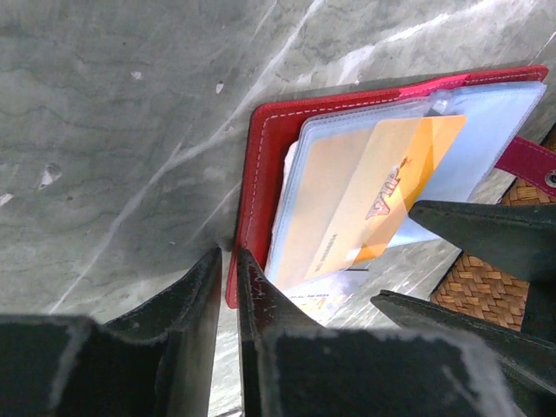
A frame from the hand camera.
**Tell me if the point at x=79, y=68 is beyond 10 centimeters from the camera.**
no

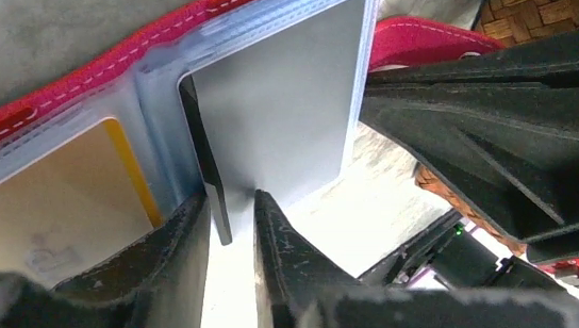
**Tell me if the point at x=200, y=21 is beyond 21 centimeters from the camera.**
no

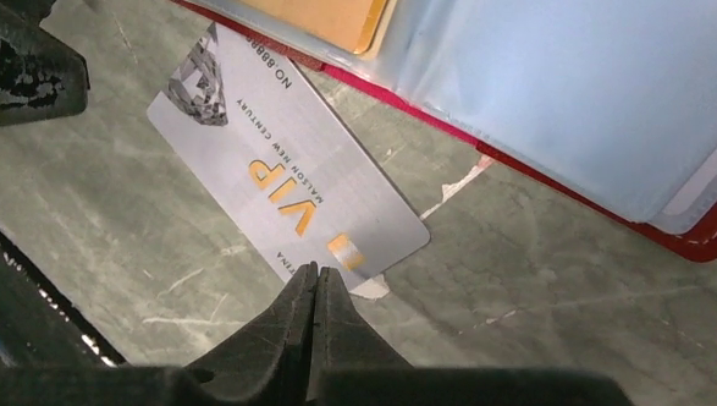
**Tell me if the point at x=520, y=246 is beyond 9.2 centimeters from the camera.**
yes

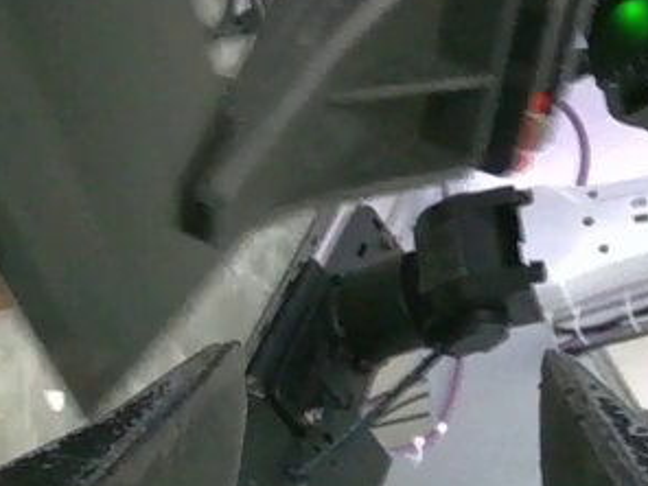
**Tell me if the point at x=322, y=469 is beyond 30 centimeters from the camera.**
yes

